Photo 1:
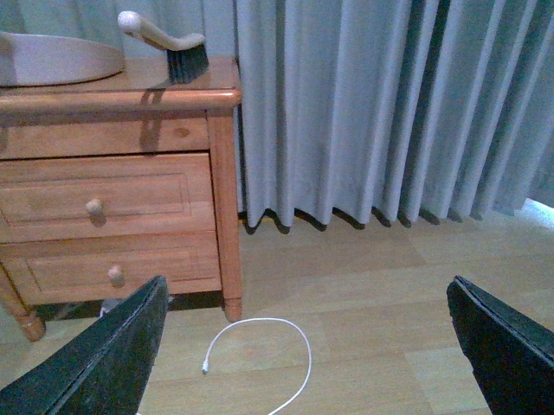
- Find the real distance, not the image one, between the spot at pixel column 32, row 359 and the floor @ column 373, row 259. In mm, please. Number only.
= 854
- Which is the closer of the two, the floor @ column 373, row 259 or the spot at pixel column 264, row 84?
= spot at pixel column 264, row 84
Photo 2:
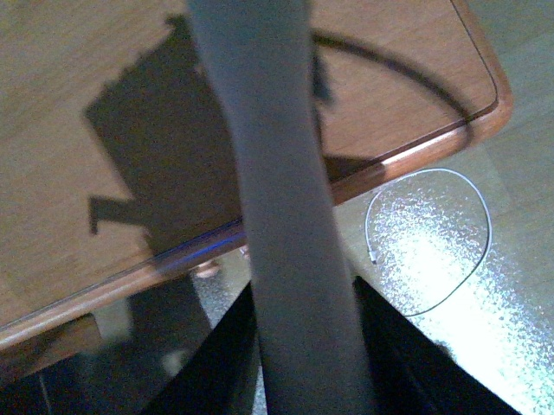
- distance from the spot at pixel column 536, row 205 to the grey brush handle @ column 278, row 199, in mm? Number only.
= 644
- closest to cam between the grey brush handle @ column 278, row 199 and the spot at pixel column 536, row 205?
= grey brush handle @ column 278, row 199
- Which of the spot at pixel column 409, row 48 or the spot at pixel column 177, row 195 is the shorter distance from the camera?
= spot at pixel column 409, row 48
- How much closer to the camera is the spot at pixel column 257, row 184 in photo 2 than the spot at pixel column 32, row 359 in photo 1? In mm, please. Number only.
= 589
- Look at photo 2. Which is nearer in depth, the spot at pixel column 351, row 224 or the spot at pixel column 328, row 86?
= spot at pixel column 328, row 86
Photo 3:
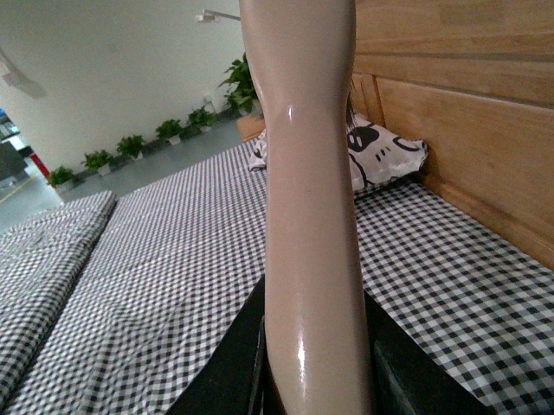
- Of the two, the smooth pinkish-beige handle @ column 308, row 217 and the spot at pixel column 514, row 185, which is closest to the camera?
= smooth pinkish-beige handle @ column 308, row 217
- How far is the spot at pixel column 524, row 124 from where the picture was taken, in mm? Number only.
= 463
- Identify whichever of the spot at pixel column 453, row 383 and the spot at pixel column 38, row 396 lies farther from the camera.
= spot at pixel column 38, row 396
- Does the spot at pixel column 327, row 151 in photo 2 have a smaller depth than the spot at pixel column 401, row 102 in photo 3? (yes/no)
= Yes.
